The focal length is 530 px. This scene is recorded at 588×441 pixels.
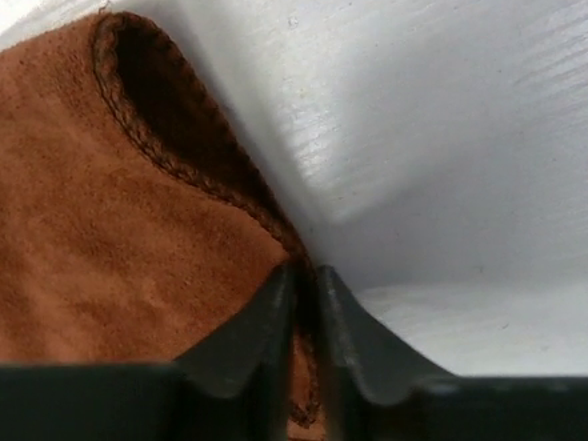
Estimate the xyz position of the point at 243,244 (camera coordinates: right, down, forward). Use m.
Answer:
(-0.014, 0.007, 0.144)

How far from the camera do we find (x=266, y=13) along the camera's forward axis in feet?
0.37

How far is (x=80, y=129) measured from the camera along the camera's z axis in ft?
0.42

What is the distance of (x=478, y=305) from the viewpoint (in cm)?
13.9

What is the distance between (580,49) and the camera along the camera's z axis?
0.322ft

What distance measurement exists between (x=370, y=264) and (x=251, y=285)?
1.38 inches

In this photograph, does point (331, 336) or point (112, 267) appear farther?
point (112, 267)

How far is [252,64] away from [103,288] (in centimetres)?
9.4

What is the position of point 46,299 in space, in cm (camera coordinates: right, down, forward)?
(-8.7, 2.8, 18.5)

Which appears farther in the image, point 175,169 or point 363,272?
point 363,272

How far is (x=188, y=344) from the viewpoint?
6.98 inches

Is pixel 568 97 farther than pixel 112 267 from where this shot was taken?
No

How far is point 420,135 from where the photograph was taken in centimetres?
11.7

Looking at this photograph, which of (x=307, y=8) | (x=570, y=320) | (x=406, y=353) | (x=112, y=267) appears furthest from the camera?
(x=112, y=267)

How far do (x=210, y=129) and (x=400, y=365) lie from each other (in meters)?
0.07

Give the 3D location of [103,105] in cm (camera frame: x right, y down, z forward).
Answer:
(-4.2, -2.5, 11.6)

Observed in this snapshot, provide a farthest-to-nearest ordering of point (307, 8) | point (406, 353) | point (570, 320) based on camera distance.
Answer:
point (570, 320), point (307, 8), point (406, 353)

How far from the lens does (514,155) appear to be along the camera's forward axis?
114 mm

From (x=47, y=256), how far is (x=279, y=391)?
0.10 metres

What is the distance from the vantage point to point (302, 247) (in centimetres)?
14.2

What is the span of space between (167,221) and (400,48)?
78 millimetres

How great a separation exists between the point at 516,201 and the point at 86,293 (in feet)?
0.45

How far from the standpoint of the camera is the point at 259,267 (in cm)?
14.7
